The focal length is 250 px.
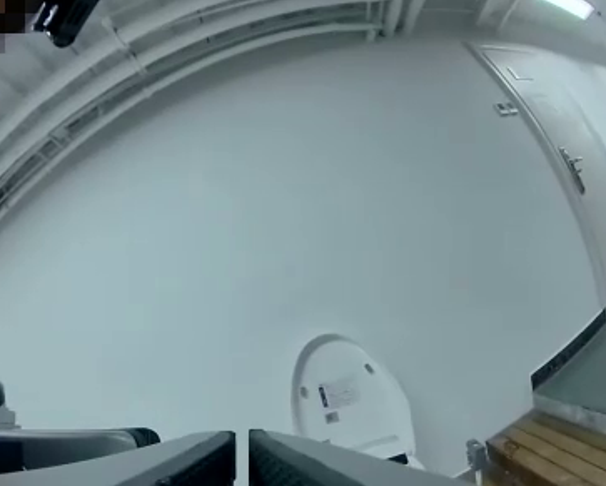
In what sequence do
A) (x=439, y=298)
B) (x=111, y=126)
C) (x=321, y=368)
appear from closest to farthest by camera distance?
(x=321, y=368) < (x=439, y=298) < (x=111, y=126)

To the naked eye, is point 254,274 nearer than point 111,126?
Yes

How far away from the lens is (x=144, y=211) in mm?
1118

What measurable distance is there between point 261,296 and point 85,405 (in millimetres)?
1100

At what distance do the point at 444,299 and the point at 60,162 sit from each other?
2327mm

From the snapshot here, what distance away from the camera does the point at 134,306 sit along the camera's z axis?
38.36 inches

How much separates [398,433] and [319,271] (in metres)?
0.706

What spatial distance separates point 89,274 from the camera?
1.005 m

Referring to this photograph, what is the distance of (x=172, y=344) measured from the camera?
3.062ft

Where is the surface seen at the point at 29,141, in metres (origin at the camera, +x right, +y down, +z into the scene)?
(-1.545, -0.748, 0.974)

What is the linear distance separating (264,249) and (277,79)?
1001 mm

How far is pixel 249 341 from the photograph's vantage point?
0.964 metres

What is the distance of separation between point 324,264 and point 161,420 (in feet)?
3.354

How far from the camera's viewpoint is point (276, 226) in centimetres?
112.0

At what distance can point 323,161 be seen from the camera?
122.5 cm

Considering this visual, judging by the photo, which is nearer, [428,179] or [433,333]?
[433,333]

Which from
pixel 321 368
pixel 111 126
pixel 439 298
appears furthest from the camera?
pixel 111 126

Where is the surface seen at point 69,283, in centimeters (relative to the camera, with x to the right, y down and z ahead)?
(-124.1, 15.1, 98.4)

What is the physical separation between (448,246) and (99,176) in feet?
6.065

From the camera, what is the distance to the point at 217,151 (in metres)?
1.226

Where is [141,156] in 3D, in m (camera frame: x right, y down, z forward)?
(-0.850, -0.524, 1.218)

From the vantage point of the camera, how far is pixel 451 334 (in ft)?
3.403

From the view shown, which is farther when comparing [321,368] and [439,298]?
[439,298]
